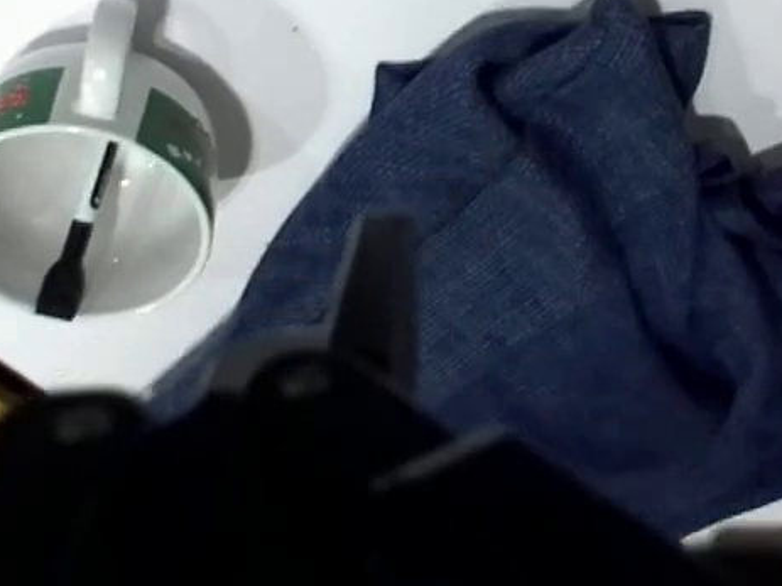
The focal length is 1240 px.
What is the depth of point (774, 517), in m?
0.855
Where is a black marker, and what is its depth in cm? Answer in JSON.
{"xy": [66, 272], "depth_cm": 60.5}
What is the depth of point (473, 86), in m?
0.591
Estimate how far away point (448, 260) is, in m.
0.656
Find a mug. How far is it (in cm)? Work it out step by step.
Pixel: (5, 208)
Endpoints: (32, 47), (124, 312)
Size in pixels = √((124 - 32)² + (312 - 47)²) = 281 px
Actual size ≈ 13.6 cm
Depth = focal length · actual size / size in pixels = 1240 · 13.6 / 281 = 60.0 cm
